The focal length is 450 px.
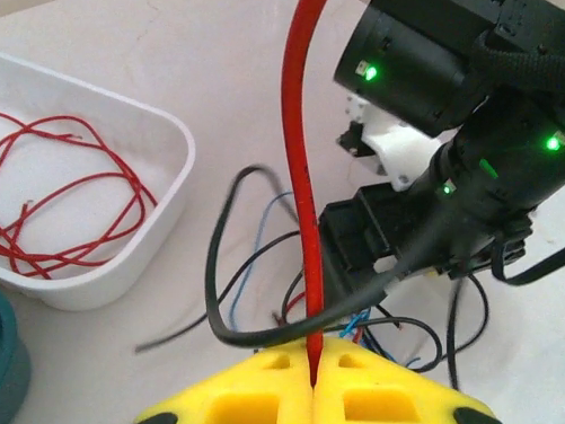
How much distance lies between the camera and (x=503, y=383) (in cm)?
31.7

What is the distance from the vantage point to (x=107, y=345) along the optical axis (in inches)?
12.18

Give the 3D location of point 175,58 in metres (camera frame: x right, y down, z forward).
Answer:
(-0.119, -0.172, 0.495)

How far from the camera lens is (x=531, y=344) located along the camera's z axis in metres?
0.337

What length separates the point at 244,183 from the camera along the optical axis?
0.402m

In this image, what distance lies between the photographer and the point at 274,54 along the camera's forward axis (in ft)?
1.697

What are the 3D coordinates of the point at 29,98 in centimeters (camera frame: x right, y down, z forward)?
(-22.3, -10.1, 40.0)

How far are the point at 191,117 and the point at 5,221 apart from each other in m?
0.184

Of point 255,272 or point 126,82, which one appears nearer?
point 255,272

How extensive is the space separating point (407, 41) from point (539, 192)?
3.60 inches

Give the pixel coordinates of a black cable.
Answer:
[211,291]

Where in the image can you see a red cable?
[300,156]

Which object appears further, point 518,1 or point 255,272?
point 255,272

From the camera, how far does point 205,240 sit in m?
0.364

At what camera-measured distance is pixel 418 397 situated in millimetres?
67

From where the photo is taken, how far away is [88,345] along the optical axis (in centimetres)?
30.8

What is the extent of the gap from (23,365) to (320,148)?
0.296 m

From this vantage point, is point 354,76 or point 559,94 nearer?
point 559,94

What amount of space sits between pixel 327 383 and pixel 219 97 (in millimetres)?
426
